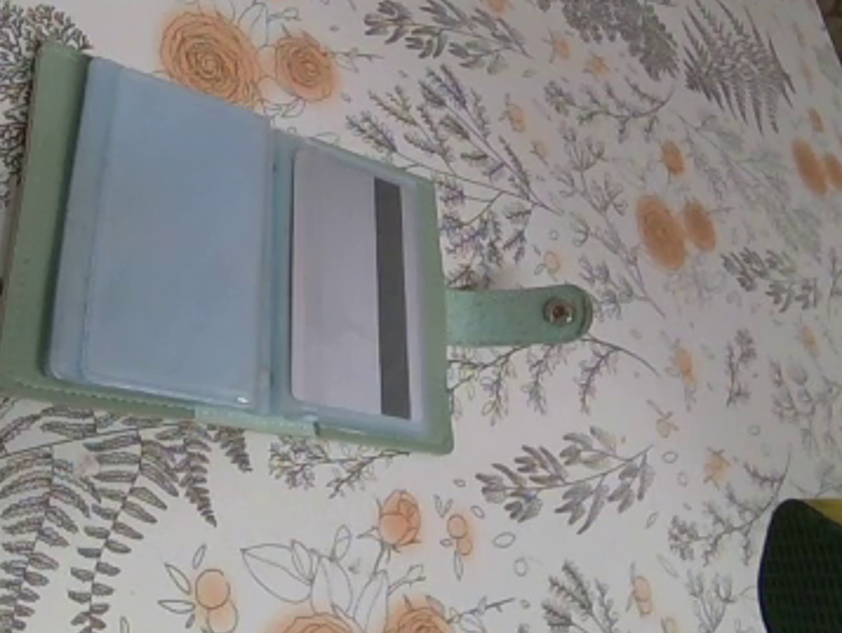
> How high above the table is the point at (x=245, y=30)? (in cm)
0.0
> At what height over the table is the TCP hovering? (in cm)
14.9
